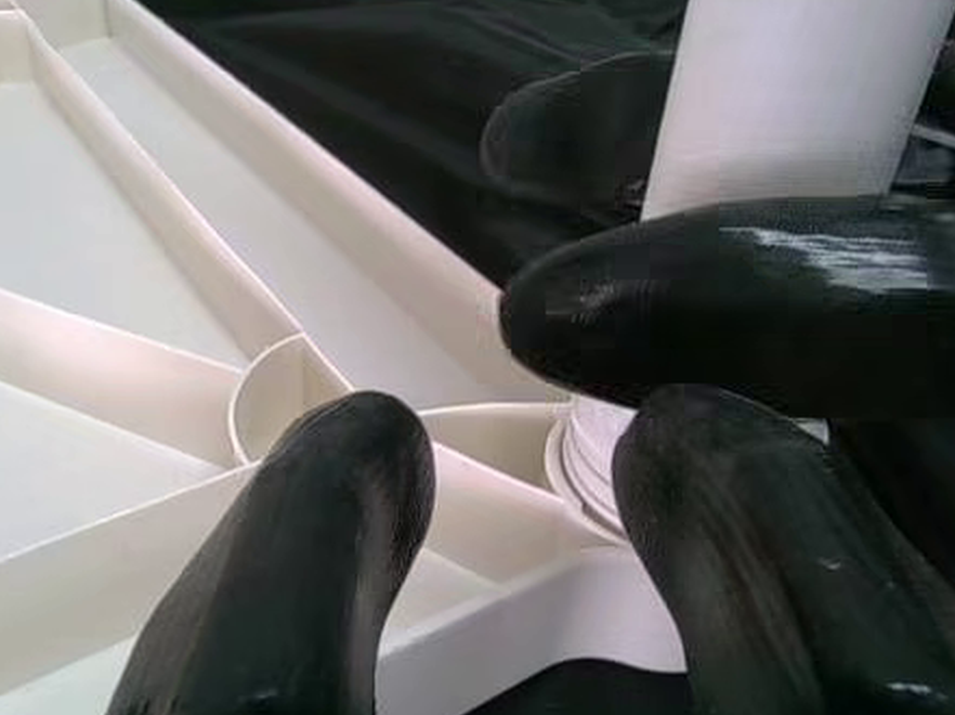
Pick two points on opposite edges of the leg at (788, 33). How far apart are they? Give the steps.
True size ≈ 2.7 cm
Opposite edges: (690, 11), (933, 67)
Size in pixels = √((933 - 690)² + (67 - 11)²) = 249 px
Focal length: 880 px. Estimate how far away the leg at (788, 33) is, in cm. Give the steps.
Depth = focal length · true size / size in pixels = 880 · 2.7 / 249 = 9.5 cm
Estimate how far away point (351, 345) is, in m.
0.206
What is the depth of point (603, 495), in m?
0.128
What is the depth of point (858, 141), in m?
0.096
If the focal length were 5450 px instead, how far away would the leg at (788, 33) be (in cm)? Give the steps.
Depth = focal length · true size / size in pixels = 5450 · 2.7 / 249 = 59.1 cm
